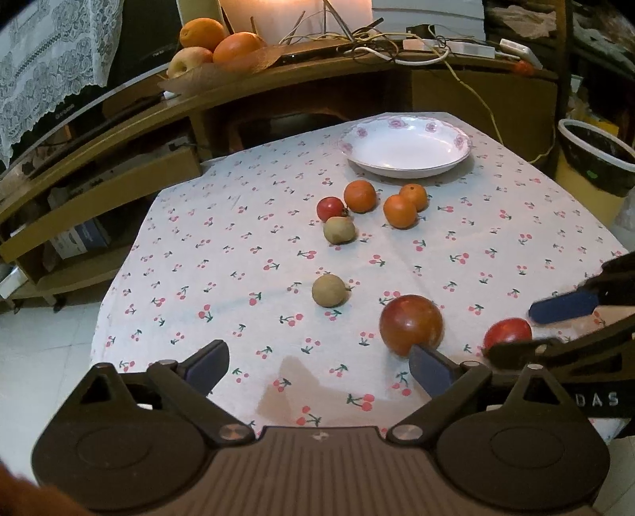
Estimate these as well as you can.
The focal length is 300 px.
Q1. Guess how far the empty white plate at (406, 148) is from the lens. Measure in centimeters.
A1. ~37.7 centimeters

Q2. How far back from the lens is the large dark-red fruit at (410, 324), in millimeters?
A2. ~169 millimeters

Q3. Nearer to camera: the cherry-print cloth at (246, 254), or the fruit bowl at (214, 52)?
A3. the cherry-print cloth

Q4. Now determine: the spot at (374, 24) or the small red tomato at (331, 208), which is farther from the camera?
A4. the spot at (374, 24)

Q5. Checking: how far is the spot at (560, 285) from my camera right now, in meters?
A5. ~0.194 meters

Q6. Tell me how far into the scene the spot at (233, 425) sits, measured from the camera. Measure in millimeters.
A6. ~63 millimeters

